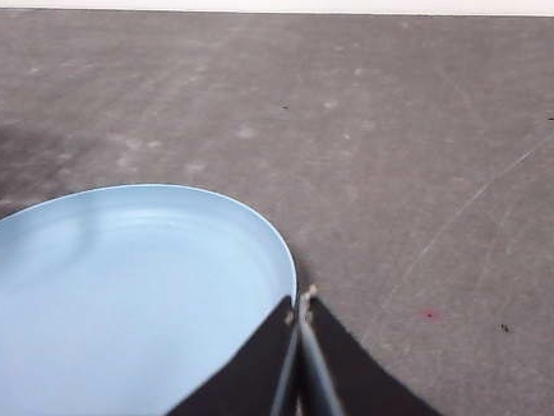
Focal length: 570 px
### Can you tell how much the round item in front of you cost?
No, I can't tell its price from the photo.

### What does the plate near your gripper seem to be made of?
Probably plastic.

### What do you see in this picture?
A light blue round plate lies on a scuffed grey-brown surface, with the tips of my dark gripper at the bottom edge.

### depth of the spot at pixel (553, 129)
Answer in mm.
448 mm

